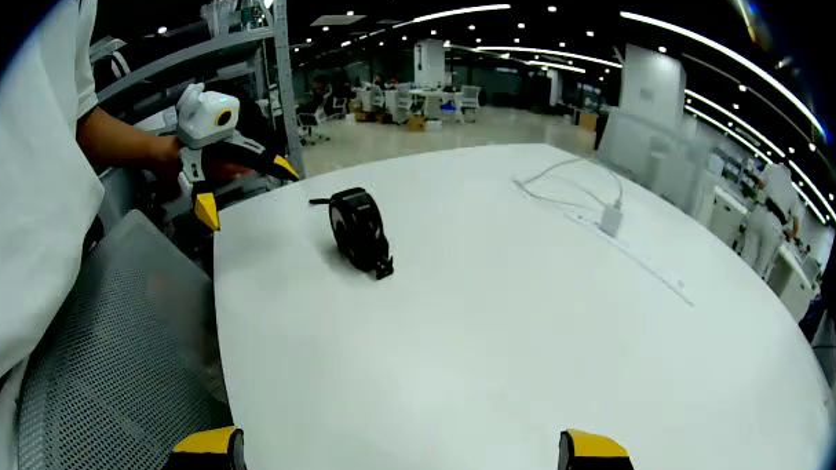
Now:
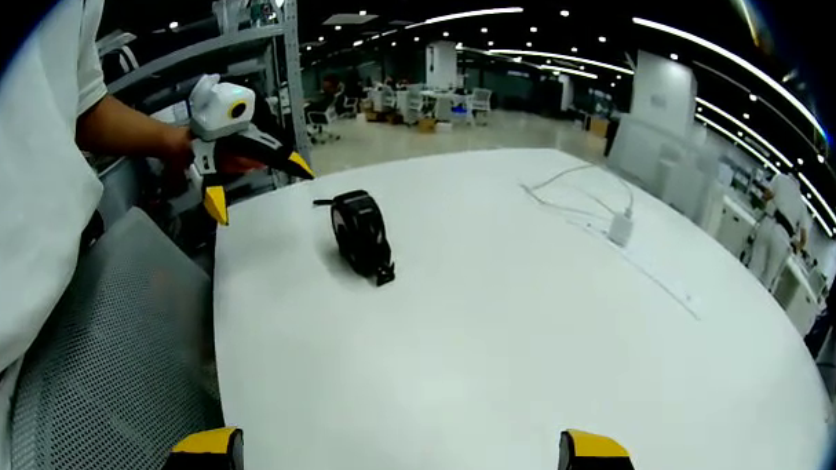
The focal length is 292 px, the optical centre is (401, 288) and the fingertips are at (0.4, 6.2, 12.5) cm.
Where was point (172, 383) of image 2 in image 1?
[176, 383]
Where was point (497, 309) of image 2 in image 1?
[495, 300]
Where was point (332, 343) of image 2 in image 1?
[335, 337]
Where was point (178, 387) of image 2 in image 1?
[182, 387]
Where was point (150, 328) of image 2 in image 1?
[152, 329]
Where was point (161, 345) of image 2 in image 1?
[164, 345]
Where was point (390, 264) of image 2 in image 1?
[389, 258]
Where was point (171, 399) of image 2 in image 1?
[175, 398]
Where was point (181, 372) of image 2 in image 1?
[184, 372]
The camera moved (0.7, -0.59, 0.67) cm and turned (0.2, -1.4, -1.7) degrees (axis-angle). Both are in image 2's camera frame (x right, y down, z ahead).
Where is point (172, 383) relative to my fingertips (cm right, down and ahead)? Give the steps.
Same point in image 1: (176, 383)
Lens distortion: too large to triangulate
Estimated depth ≈ 19.8 cm
Right of the camera ≈ -21.1 cm
Down from the camera ≈ 8.8 cm
Offset = (right, down, depth) - fingertips = (-21.1, 8.8, 19.8) - (0.4, 6.2, 12.5) = (-21.5, 2.6, 7.3) cm
If I closed now, would that point be between the fingertips? no
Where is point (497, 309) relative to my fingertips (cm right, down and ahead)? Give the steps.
Same point in image 1: (495, 300)
Lens distortion: small
Without the rotation = (495, 300) rotated by (-0.2, 1.4, 1.7) degrees = (503, 304)
Disparity in x = 503 - 497 = 6 px, too small to triangulate
Estimated depth ≈ 29.5 cm
Right of the camera ≈ 10.1 cm
Down from the camera ≈ 2.2 cm
Offset = (right, down, depth) - fingertips = (10.1, 2.2, 29.5) - (0.4, 6.2, 12.5) = (9.7, -4.0, 17.0) cm
If I closed now, would that point be between the fingertips? no
